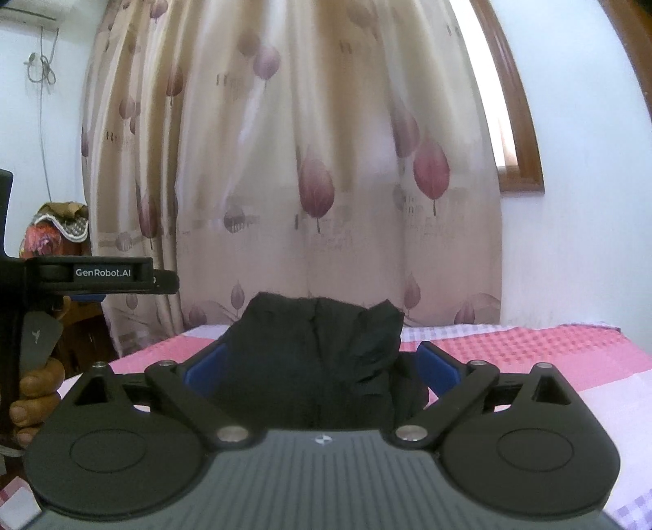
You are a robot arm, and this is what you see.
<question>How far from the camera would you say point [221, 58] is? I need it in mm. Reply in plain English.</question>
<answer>I'd estimate 729 mm.</answer>
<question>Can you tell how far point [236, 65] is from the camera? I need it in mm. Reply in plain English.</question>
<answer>Roughly 742 mm from the viewpoint.</answer>
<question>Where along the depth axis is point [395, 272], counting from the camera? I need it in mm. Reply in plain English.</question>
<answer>About 706 mm from the camera.</answer>
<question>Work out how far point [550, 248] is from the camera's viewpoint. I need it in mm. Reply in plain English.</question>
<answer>It's about 579 mm away.</answer>
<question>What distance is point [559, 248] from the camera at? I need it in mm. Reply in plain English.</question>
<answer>Looks like 568 mm.</answer>
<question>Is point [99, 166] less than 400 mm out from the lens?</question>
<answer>No.</answer>
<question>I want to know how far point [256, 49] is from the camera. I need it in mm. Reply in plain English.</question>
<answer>Approximately 735 mm.</answer>
